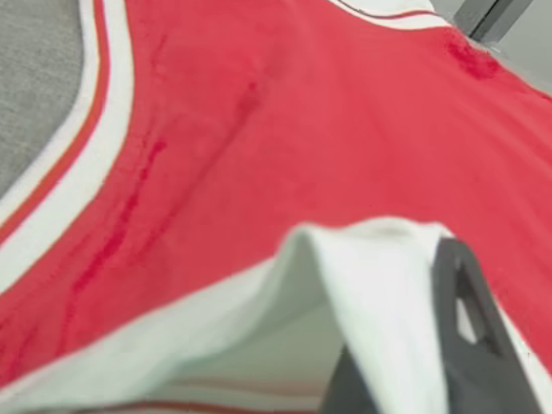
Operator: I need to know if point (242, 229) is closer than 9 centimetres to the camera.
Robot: No.
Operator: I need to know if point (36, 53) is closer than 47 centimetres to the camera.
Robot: Yes.
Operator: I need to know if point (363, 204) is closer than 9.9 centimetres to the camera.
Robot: No.
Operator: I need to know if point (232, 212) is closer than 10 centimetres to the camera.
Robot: No.
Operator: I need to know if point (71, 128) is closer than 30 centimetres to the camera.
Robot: Yes.
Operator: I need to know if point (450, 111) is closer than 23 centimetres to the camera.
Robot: No.
